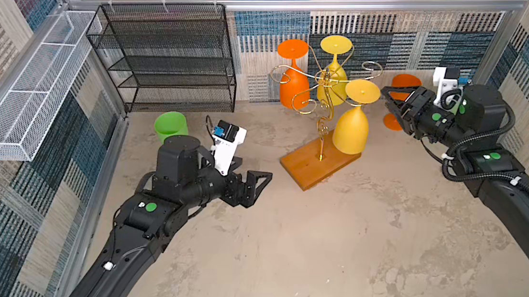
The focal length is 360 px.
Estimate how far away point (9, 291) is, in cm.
74.7
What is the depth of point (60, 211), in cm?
91.5
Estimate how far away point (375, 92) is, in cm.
78.3
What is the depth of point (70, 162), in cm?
96.9
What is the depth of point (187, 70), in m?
1.168
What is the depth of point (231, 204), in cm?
65.5
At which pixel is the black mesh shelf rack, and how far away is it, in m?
(162, 58), 1.130 m
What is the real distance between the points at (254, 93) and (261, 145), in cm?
21.3
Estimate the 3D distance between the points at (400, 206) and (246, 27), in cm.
67.0
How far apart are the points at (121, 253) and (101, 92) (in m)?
0.824
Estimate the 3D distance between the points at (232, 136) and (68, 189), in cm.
58.6
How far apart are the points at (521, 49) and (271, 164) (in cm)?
78.0
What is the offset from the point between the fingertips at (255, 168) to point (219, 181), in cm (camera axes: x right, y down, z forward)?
-5.5, 1.5, -10.3
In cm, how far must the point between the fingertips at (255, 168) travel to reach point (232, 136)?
12.5
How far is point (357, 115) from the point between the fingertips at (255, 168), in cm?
26.5
